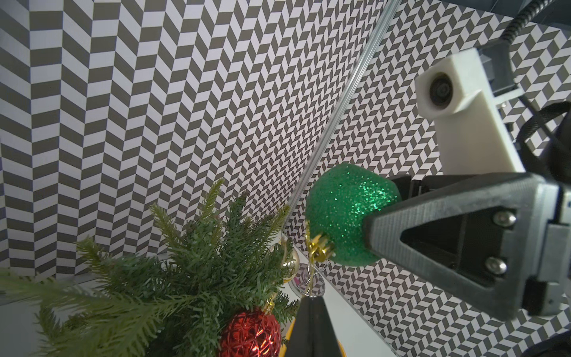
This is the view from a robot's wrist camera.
With 1 cm more along my pointing direction, would I still be short of the green bauble? True or false?
=> True.
Left/right offset of the green bauble with respect to the end effector?
=> Right 2.5 cm.
Need to align with the red patterned ornament: what's my horizontal and vertical correction?
=> Left 3.8 cm, down 8.0 cm.
